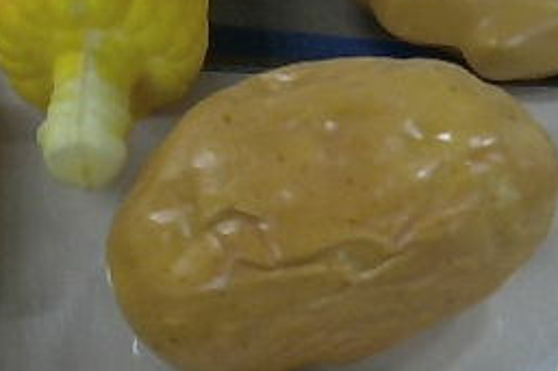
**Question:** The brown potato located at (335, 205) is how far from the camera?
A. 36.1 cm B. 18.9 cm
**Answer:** B.

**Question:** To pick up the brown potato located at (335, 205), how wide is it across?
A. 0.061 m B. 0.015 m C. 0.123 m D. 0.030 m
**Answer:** A.

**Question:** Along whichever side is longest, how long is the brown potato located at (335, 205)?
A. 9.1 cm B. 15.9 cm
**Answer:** A.

